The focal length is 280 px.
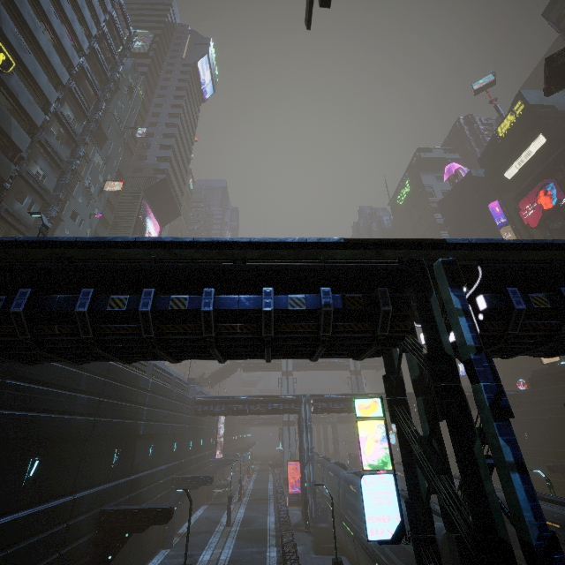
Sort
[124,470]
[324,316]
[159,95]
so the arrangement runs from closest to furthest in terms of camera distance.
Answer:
[324,316] < [124,470] < [159,95]

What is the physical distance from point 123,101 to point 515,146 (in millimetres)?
63196

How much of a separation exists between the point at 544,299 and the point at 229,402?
3181cm

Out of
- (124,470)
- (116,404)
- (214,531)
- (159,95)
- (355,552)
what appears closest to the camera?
(116,404)

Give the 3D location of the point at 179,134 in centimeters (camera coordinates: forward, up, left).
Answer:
(5378, 2815, 1958)

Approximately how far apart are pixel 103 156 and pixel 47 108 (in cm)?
1233

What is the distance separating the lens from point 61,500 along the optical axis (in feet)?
39.1

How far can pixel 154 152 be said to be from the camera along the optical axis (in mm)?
48406

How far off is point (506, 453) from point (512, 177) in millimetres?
58485

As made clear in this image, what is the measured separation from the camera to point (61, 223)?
2928 cm

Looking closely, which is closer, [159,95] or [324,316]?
[324,316]

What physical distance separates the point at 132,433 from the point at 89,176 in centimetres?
2997

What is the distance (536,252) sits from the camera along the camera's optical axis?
23.0 feet

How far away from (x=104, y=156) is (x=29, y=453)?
3723 centimetres

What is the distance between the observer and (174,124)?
52438 millimetres

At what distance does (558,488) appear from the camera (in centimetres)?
2992

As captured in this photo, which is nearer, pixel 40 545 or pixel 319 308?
pixel 319 308

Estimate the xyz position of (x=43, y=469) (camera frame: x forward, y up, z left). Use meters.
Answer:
(11.20, -7.40, 9.47)

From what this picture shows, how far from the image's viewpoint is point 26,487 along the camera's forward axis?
1043 centimetres

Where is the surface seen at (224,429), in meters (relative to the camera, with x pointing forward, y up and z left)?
(54.59, -28.41, 11.17)

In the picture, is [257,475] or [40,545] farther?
[257,475]

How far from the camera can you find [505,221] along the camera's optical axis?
55.9 meters

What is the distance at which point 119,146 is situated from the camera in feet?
133
